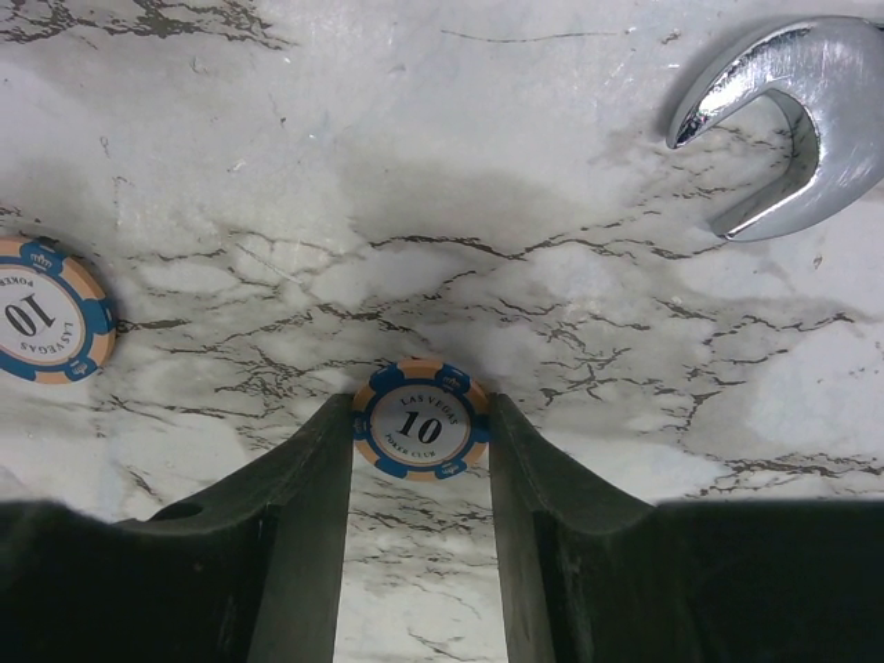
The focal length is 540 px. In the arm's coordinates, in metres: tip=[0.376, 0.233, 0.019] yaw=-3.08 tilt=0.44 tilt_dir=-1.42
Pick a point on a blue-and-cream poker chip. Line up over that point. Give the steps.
Blue-and-cream poker chip: at (421, 410)
Where the gripper would land: (423, 406)
Gap right in the picture ≈ -0.001 m
Gap up in the picture ≈ 0.000 m
Picture right, in the arm's axes = (cos(yaw), sin(yaw)) = (cos(-3.08), sin(-3.08)) = (-0.998, -0.062)
Picture up, in the arm's axes = (-sin(yaw), cos(yaw)) = (0.062, -0.998)
Move = gap right × picture right + gap up × picture up = -0.001 × (-0.998, -0.062) + 0.000 × (0.062, -0.998) = (0.001, 0.000) m
Goal = tip + move = (0.376, 0.233) + (0.001, 0.000) = (0.377, 0.233) m
Length of the move = √(0.001² + 0.000²) = 0.001 m
Lined up before moving (within 0.02 m)? 0.001 < 0.02, so yes
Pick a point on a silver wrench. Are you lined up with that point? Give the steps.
Silver wrench: at (818, 68)
Where the gripper would land: (423, 406)
Gap right in the picture ≈ 0.081 m
Gap up in the picture ≈ 0.083 m
Picture right, in the arm's axes = (cos(yaw), sin(yaw)) = (cos(-3.08), sin(-3.08)) = (-0.998, -0.062)
Picture up, in the arm's axes = (-sin(yaw), cos(yaw)) = (0.062, -0.998)
Move = gap right × picture right + gap up × picture up = 0.081 × (-0.998, -0.062) + 0.083 × (0.062, -0.998) = (-0.076, -0.088) m
Goal = tip + move = (0.376, 0.233) + (-0.076, -0.088) = (0.300, 0.145) m
Length of the move = √((-0.076)² + (-0.088)²) = 0.116 m
Lined up (within 0.02 m)? 0.116 ≥ 0.02, so no
